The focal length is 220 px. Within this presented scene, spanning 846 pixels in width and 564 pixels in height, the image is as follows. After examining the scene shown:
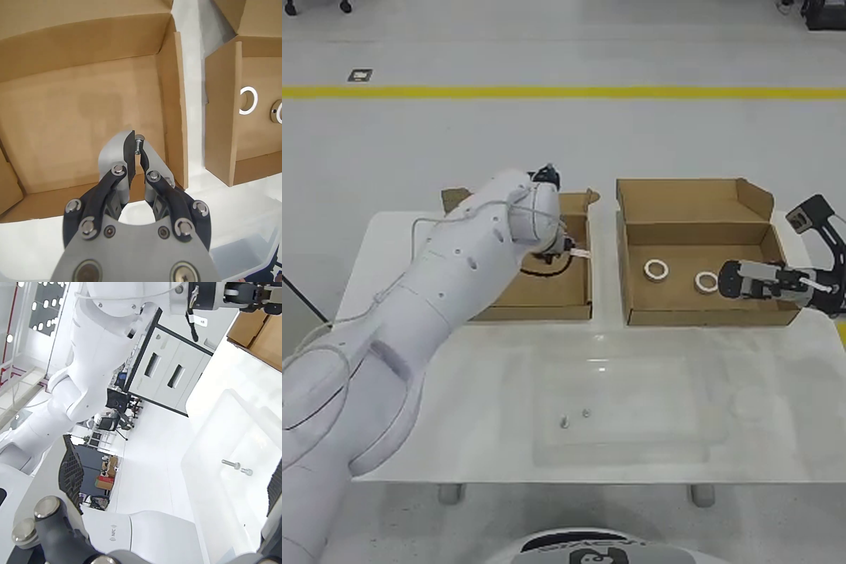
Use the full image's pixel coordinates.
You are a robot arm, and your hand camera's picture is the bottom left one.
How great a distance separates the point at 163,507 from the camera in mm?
2509

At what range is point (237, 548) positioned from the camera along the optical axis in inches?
14.27

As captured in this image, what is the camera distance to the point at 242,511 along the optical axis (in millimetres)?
385

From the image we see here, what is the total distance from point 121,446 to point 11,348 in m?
3.68

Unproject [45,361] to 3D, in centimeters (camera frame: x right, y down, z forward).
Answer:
(-245.2, -157.3, 638.7)

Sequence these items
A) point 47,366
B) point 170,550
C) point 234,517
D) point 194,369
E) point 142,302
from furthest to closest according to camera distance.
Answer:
point 47,366, point 194,369, point 170,550, point 234,517, point 142,302

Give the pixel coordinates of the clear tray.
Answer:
(205, 428)

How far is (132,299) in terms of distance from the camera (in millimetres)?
303

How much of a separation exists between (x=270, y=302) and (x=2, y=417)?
6657 mm

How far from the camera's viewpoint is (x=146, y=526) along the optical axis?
19.88 inches

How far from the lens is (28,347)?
6.28 metres

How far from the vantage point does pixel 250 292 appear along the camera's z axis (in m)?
0.27

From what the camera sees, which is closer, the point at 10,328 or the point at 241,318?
the point at 241,318

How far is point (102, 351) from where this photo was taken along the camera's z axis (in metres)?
0.39

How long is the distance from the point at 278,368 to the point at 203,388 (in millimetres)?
435

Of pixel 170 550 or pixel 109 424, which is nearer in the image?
pixel 170 550

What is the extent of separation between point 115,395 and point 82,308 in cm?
387.4

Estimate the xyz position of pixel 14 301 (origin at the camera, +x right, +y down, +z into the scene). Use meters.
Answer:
(-2.898, -2.793, 5.706)
